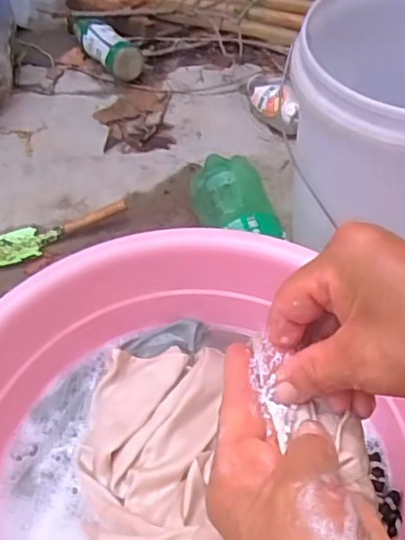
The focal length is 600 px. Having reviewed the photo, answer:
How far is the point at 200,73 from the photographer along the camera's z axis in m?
1.157

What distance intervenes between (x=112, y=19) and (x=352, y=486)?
111.8cm

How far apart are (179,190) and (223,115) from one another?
0.626 ft

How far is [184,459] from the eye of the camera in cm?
59.8

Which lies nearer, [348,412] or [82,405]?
[348,412]

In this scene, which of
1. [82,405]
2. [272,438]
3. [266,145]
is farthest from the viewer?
[266,145]

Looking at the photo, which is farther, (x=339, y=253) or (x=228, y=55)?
(x=228, y=55)

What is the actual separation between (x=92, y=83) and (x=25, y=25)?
9.64 inches

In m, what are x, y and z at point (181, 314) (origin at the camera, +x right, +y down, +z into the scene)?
(-0.025, 0.052, 0.700)

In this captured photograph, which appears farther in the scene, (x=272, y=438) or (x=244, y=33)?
(x=244, y=33)

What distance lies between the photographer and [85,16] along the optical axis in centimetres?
117.9

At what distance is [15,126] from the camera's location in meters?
1.075

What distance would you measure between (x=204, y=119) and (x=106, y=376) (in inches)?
22.15

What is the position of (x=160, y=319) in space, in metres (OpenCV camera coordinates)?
(-0.049, 0.058, 0.700)

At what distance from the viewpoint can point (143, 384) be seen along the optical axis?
646 millimetres

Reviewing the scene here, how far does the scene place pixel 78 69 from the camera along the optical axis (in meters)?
1.164

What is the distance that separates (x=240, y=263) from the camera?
2.133ft

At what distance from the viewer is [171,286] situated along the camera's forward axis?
26.40 inches

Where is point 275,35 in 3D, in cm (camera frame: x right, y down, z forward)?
(14.0, -45.4, 118.4)

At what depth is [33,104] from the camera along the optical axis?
3.649 ft

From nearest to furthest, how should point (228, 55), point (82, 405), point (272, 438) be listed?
point (272, 438)
point (82, 405)
point (228, 55)

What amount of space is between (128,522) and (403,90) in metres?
0.615

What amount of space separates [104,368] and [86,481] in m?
0.133
